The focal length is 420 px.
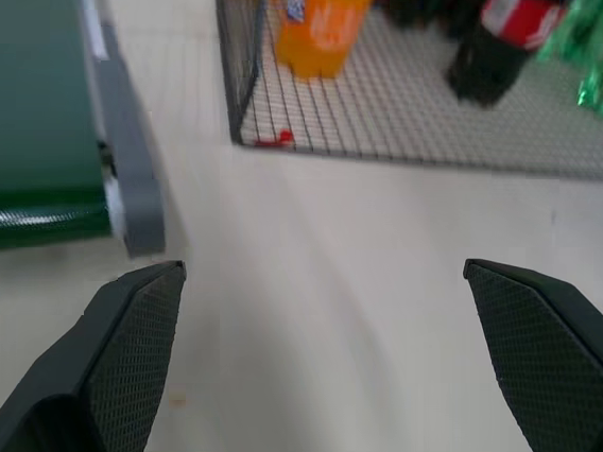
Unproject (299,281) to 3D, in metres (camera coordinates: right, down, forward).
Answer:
(-0.001, 0.031, 0.225)

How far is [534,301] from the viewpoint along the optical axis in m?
0.077

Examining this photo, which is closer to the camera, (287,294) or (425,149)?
(287,294)

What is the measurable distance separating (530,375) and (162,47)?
33.1 centimetres

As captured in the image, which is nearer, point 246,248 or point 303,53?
point 246,248

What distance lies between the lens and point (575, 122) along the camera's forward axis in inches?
16.50

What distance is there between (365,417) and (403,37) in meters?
0.382

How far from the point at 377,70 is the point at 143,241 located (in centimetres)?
30.0

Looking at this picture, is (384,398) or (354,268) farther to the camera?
(354,268)

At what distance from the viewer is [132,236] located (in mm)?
152

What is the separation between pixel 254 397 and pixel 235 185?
12.5 centimetres

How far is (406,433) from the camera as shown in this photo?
0.189 m

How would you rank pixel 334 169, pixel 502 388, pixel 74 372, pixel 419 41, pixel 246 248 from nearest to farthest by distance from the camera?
1. pixel 74 372
2. pixel 502 388
3. pixel 246 248
4. pixel 334 169
5. pixel 419 41

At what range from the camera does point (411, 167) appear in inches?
12.13

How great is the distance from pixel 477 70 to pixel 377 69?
87 millimetres

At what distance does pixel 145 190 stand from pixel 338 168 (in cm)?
16.2

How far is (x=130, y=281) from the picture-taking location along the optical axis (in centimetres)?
8.2

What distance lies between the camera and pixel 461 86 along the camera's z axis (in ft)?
1.275

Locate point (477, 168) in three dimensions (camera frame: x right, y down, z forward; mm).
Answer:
(136, -45, 329)

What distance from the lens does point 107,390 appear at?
0.062 meters

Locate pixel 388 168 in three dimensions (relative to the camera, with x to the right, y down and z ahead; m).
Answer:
(0.061, -0.041, 0.300)

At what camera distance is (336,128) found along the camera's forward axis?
31.4 cm

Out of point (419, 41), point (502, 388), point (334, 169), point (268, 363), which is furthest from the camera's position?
point (419, 41)
